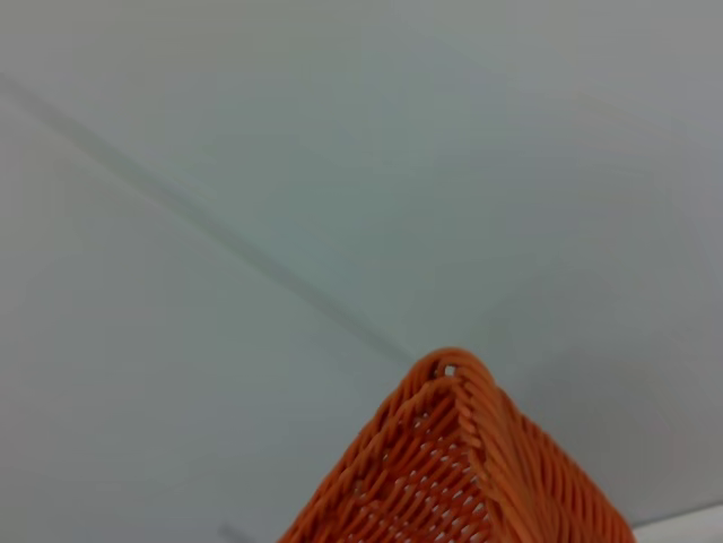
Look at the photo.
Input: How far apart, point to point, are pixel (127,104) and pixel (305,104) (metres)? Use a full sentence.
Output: Going straight from pixel (127,104) to pixel (305,104) covers 0.130 metres.
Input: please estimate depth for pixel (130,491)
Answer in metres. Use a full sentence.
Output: From the lens, pixel (130,491) is about 0.642 metres away.
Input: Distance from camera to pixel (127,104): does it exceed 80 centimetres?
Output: no
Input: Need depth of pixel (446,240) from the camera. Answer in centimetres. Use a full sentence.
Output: The estimated depth of pixel (446,240) from the camera is 41.8 centimetres.
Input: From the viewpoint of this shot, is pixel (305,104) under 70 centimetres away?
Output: yes
